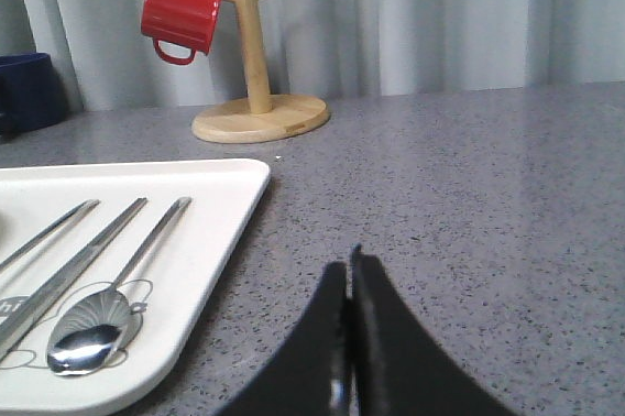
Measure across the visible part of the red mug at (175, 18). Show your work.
True size ~ 6.6 cm
Endpoints: (143, 11), (214, 28)
Size in pixels = sqrt((214 - 143)**2 + (28 - 11)**2) = 73 px
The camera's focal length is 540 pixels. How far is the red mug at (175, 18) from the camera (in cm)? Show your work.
Distance from the camera = focal length * true size / size in pixels = 540 * 6.6 / 73 = 48.8 cm
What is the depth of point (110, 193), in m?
0.442
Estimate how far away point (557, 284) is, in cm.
28.7
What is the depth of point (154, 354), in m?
0.258
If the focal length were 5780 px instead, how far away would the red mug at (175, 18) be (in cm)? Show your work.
Distance from the camera = focal length * true size / size in pixels = 5780 * 6.6 / 73 = 522.6 cm
